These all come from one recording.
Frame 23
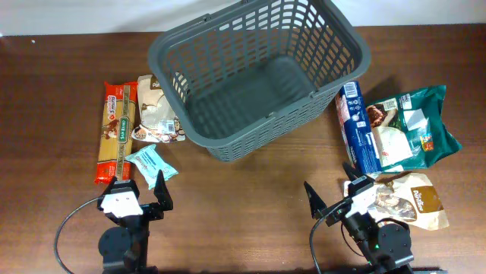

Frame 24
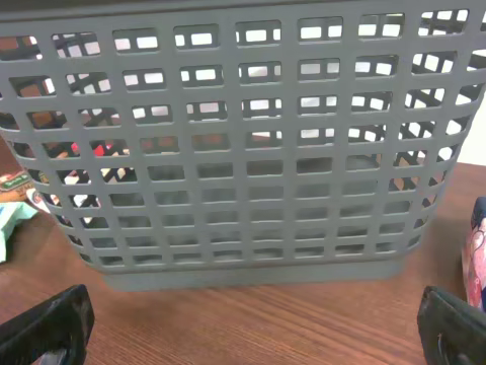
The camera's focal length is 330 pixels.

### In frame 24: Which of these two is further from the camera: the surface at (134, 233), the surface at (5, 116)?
surface at (134, 233)

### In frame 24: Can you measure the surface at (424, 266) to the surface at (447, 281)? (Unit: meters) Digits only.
0.026

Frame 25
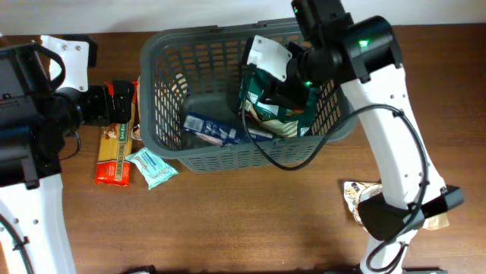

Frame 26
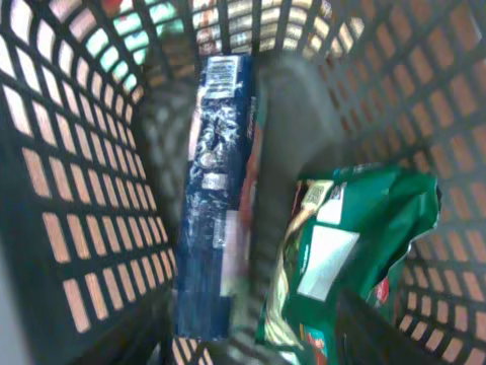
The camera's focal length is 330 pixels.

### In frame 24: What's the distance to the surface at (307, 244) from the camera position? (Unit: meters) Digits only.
0.282

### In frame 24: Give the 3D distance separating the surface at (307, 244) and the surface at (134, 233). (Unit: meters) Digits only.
0.144

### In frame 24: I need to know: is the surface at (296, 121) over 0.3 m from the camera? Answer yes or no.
no

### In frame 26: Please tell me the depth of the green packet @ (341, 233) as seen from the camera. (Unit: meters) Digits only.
0.269

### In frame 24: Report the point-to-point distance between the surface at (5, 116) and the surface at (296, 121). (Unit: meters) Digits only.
0.179

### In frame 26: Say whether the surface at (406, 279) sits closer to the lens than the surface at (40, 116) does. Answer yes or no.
no

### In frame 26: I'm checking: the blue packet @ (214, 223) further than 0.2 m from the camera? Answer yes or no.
yes

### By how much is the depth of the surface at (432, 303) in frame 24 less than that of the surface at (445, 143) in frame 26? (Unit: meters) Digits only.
0.156

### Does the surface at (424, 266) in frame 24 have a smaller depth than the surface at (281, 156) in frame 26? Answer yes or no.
yes

